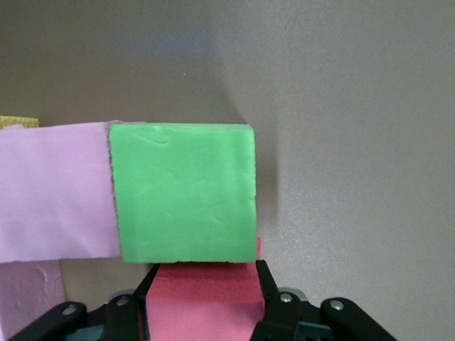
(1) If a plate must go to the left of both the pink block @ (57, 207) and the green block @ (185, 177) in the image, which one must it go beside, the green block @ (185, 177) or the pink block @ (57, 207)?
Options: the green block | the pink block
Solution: the pink block
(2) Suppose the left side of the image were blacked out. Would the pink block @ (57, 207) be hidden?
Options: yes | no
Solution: yes
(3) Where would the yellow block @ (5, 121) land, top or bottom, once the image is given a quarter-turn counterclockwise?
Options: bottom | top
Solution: bottom
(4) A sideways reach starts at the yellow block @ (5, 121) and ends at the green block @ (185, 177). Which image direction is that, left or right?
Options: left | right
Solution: right
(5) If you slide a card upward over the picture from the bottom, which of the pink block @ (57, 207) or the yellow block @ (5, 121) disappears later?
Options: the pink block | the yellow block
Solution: the yellow block
